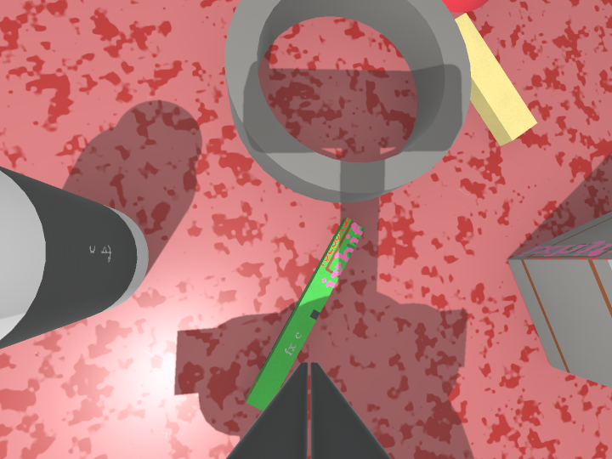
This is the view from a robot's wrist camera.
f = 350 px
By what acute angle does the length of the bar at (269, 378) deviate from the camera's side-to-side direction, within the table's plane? 61 deg
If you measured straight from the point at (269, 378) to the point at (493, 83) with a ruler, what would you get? 16.5 centimeters
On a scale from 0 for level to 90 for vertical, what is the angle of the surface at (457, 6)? 90 deg
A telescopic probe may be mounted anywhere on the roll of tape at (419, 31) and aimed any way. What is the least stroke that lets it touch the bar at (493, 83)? 0.6 centimeters
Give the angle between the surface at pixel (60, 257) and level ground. 90 deg
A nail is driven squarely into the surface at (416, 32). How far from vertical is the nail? 90 deg
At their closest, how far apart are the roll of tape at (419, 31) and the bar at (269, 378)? 0.7 centimeters
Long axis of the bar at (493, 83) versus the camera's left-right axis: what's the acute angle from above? 56 deg
